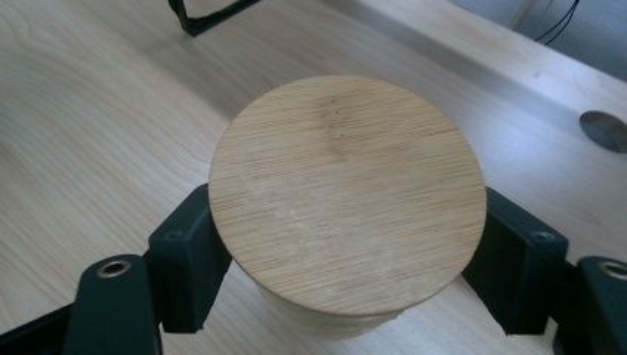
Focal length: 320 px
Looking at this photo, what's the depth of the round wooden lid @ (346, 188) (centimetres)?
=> Roughly 7.6 cm.
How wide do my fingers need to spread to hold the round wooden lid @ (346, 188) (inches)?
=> Roughly 2.6 in.
